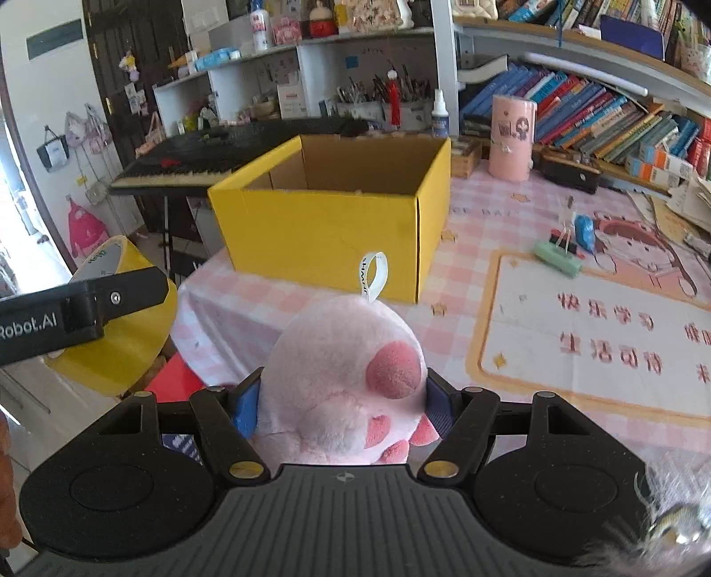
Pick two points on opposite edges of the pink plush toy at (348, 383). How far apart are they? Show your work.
True size ≈ 5.8 cm
Edges: (261, 377), (425, 390)
Size in the image = √((425 − 261)² + (390 − 377)²) = 165 px
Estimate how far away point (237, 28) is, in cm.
90.3
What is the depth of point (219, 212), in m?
0.362
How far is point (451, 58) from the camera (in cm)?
54.5
